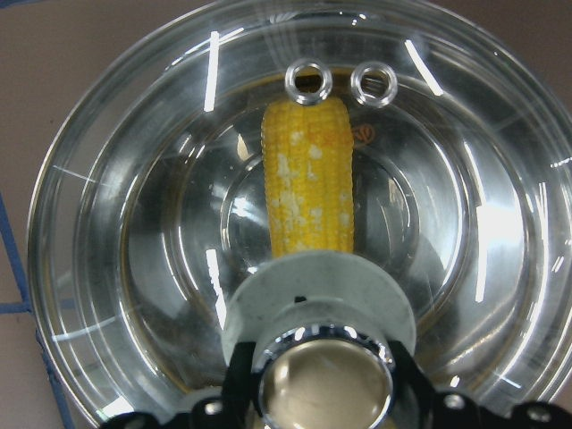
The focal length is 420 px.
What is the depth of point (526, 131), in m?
0.180
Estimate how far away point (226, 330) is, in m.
0.155
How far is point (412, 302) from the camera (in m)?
0.284
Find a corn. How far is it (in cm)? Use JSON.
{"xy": [307, 138], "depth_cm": 21.1}
